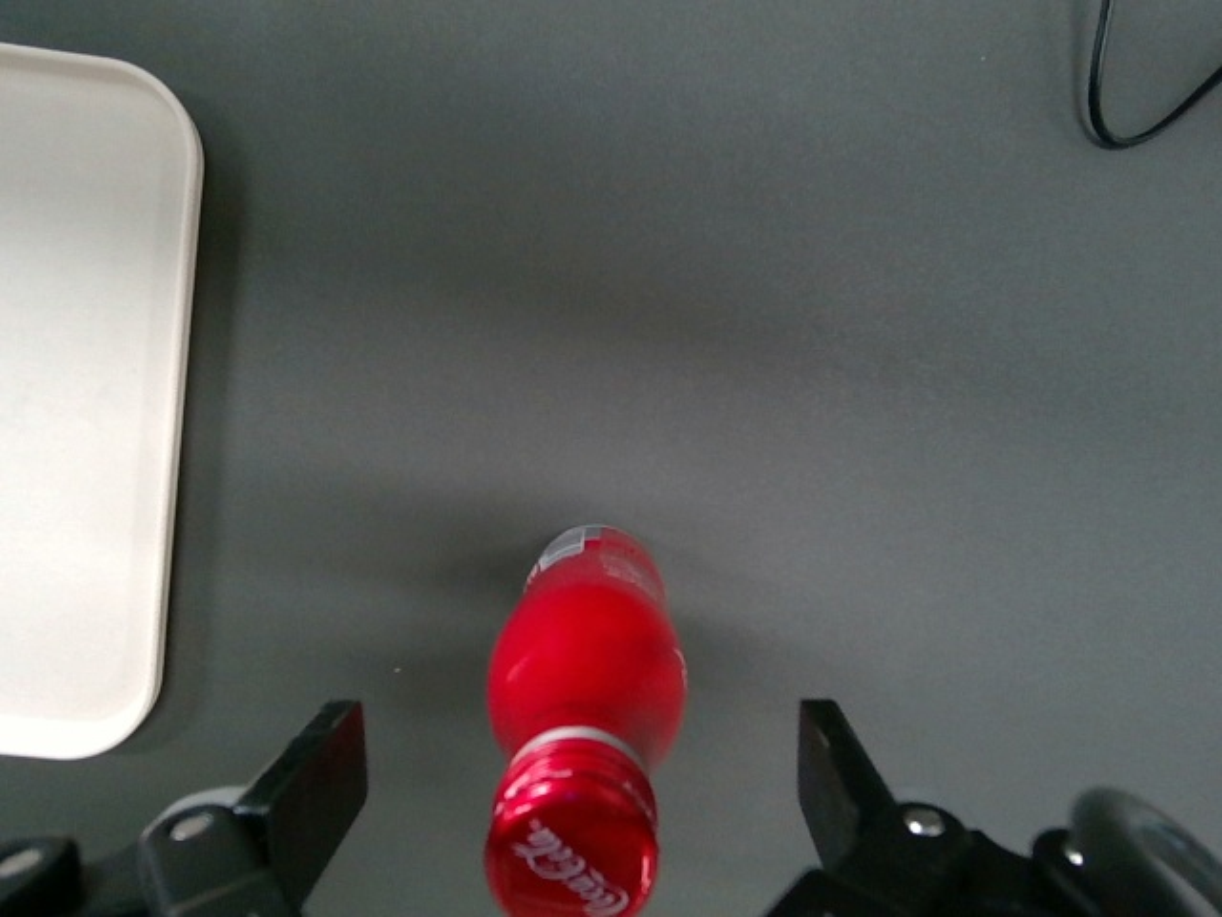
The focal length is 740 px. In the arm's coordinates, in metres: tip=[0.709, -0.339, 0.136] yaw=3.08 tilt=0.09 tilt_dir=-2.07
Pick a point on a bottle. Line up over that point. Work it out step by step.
Bottle: at (583, 660)
Going straight down, the gripper lands at: (573, 712)
Gap right in the picture ≈ 0.001 m
Gap up in the picture ≈ 0.009 m
Picture right, in the arm's axes = (cos(yaw), sin(yaw)) = (cos(3.08), sin(3.08)) = (-0.998, 0.062)
Picture up, in the arm's axes = (-sin(yaw), cos(yaw)) = (-0.062, -0.998)
Move = gap right × picture right + gap up × picture up = 0.001 × (-0.998, 0.062) + 0.009 × (-0.062, -0.998) = (-0.002, -0.009) m
New position = tip + move = (0.709, -0.339) + (-0.002, -0.009) = (0.707, -0.348) m
Distance to move = √((-0.002)² + (-0.009)²) = 0.009 m
Lined up to begin with (within 0.02 m)? 0.009 < 0.02, so yes
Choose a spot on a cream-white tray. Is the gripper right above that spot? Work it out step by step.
Cream-white tray: at (79, 383)
Going straight down, the gripper lands at: (573, 712)
Gap right in the picture ≈ -0.191 m
Gap up in the picture ≈ 0.080 m
Picture right, in the arm's axes = (cos(yaw), sin(yaw)) = (cos(3.08), sin(3.08)) = (-0.998, 0.062)
Picture up, in the arm's axes = (-sin(yaw), cos(yaw)) = (-0.062, -0.998)
Move = gap right × picture right + gap up × picture up = -0.191 × (-0.998, 0.062) + 0.080 × (-0.062, -0.998) = (0.186, -0.092) m
New position = tip + move = (0.709, -0.339) + (0.186, -0.092) = (0.895, -0.431) m
Distance to move = √(0.186² + (-0.092)²) = 0.208 m
Lined up (within 0.02 m)? 0.208 ≥ 0.02, so no
